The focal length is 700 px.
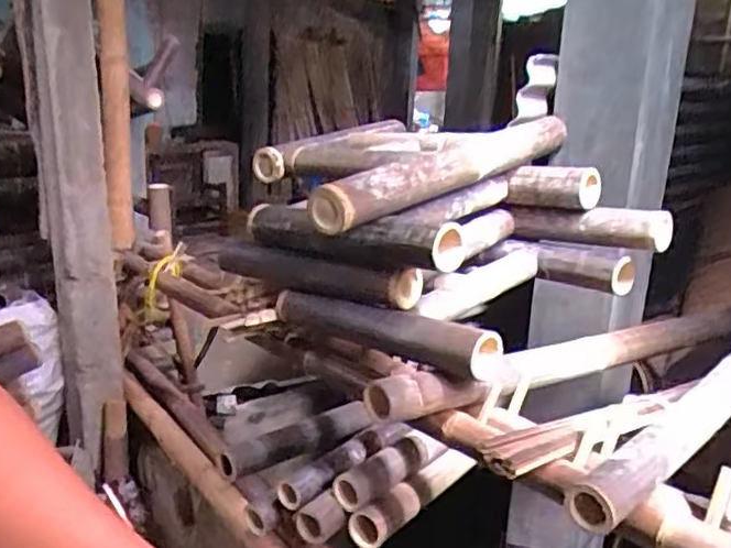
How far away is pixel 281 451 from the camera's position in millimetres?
1680

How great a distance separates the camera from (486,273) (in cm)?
153.0

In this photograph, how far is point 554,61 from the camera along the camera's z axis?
1.721 meters

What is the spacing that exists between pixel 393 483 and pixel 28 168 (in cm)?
168.1

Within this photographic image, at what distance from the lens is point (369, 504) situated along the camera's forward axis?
4.495ft

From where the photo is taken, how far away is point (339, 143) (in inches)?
67.30

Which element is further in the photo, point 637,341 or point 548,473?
point 637,341

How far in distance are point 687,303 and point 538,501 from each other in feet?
2.949

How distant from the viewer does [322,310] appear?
4.481 feet

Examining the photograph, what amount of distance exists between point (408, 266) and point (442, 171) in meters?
0.205

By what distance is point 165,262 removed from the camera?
199.9 cm

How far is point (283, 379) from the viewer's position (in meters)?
2.505

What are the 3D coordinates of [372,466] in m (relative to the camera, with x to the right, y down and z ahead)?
(0.014, 0.402, 1.466)

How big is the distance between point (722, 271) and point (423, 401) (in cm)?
156.9

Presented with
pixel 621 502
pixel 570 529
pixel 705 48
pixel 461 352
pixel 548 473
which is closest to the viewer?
pixel 621 502

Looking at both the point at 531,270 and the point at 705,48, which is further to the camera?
the point at 705,48

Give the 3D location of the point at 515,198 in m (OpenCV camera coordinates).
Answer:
(0.339, -0.171, 1.606)

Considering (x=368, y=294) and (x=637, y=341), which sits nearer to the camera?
(x=368, y=294)

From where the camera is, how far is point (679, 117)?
2.246 m

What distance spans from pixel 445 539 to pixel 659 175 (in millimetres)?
1318

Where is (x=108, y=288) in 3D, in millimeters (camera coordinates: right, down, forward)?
(-768, 44, 2042)

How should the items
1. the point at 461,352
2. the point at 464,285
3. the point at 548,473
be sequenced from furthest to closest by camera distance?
the point at 464,285 → the point at 461,352 → the point at 548,473

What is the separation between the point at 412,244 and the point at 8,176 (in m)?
1.764
